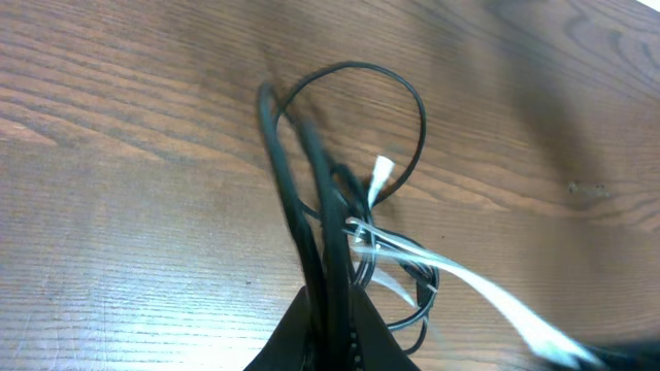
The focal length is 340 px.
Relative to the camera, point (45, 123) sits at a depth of 245 millimetres.
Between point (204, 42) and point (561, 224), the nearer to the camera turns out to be point (204, 42).
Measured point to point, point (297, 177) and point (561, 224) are 353 millimetres apart.
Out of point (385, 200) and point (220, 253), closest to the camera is point (220, 253).
